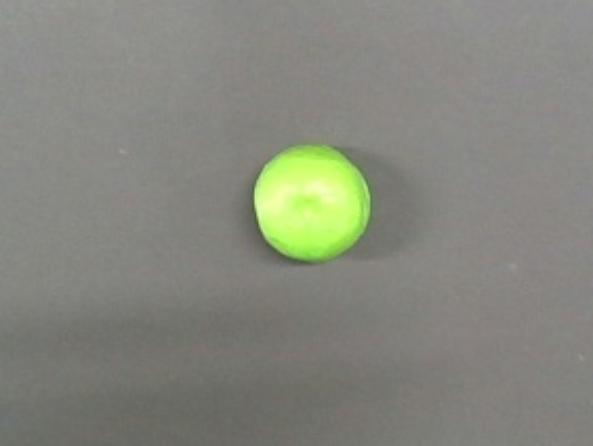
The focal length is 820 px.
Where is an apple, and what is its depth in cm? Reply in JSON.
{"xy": [312, 205], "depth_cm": 52.0}
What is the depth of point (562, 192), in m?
0.58
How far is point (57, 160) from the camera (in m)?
0.58
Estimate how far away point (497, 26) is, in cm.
56.2
